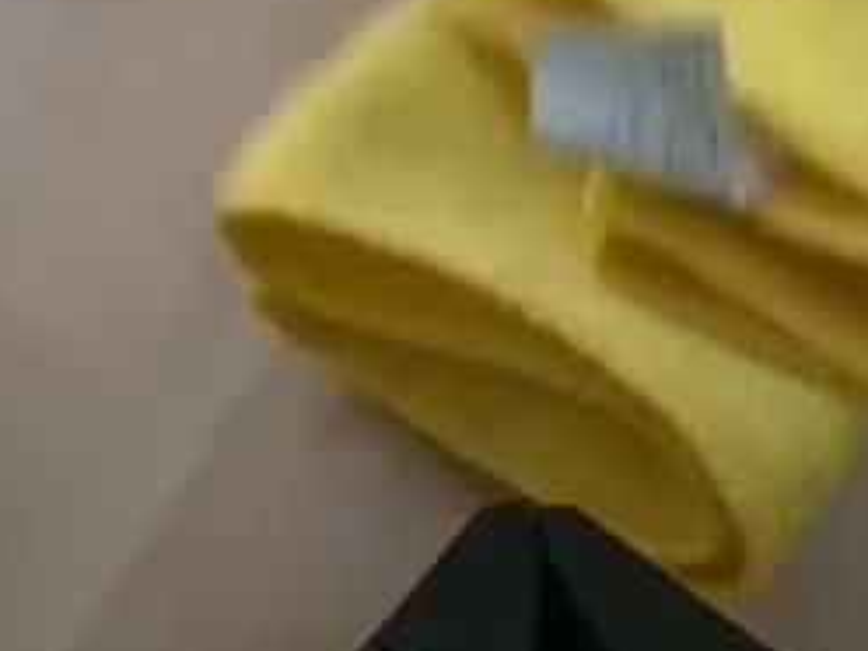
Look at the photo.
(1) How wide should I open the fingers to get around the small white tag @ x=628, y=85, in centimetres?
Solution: 2.0 cm
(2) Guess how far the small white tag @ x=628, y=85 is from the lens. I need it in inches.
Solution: 4.5 in
